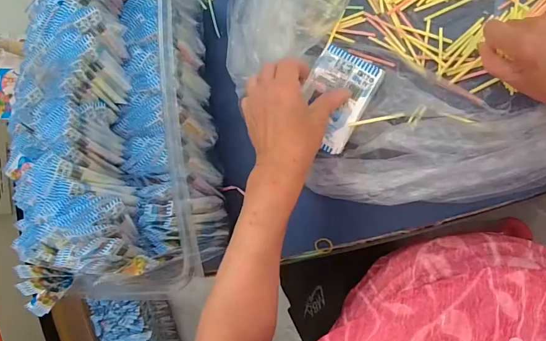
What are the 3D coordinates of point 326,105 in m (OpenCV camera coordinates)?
(0.054, -0.067, 0.386)

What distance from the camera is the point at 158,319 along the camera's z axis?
4.141 ft

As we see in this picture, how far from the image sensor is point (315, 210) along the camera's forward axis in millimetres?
449

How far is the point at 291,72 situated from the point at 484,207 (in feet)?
0.803

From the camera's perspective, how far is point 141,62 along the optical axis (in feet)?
1.518

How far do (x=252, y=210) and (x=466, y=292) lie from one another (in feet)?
0.671

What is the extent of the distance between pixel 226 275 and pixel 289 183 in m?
0.107

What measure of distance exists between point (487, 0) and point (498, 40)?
11.5cm

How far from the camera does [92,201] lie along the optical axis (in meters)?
0.392

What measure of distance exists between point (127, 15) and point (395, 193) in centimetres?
42.7

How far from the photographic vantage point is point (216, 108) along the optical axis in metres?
0.515

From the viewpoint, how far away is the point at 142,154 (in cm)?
45.7

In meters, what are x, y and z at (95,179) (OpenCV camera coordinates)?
(-0.220, 0.013, 0.434)

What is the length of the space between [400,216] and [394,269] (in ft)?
0.194

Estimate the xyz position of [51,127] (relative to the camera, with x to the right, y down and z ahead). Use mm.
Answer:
(-294, -49, 436)

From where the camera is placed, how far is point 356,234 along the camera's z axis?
42.2cm

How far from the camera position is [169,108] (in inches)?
15.31

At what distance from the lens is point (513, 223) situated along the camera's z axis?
0.813 meters
